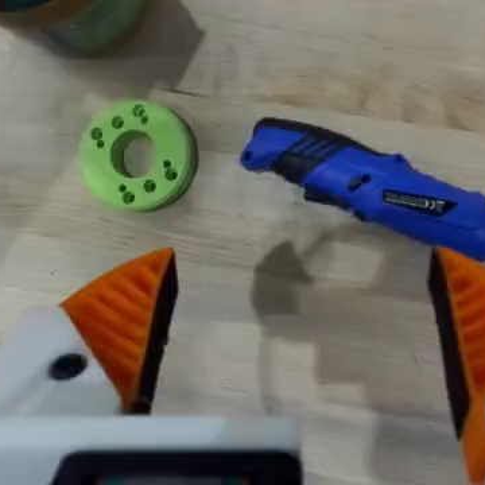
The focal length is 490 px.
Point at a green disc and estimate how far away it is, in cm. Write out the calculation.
Position in the image: (134, 120)
Endpoints: (81, 156), (196, 156)
Apparent size = 196 - 81 = 115 px
True size ≈ 9.1 cm
Depth = focal length · true size / apparent size = 490 · 9.1 / 115 = 38.8 cm
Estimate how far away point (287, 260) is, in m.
0.392
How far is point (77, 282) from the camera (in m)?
0.408
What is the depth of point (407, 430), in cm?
37.9
